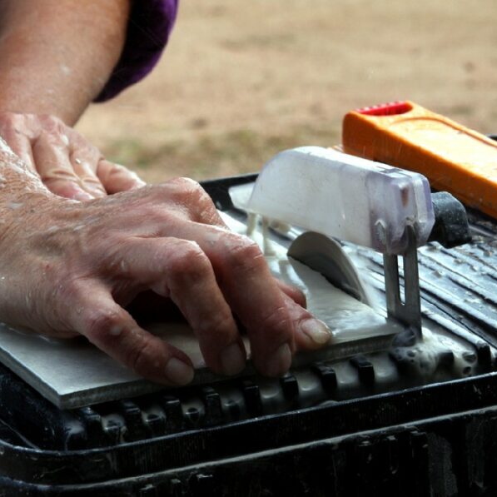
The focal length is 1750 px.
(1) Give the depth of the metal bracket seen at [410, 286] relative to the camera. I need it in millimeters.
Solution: around 930 millimeters
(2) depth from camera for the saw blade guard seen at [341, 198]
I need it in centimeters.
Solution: around 94.6 centimeters
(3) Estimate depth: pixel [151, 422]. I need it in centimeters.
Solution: around 85.7 centimeters
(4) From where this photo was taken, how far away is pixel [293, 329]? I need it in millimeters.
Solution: around 894 millimeters
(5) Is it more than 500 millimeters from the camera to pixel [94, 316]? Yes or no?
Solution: yes
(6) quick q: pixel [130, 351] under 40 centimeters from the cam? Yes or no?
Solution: no
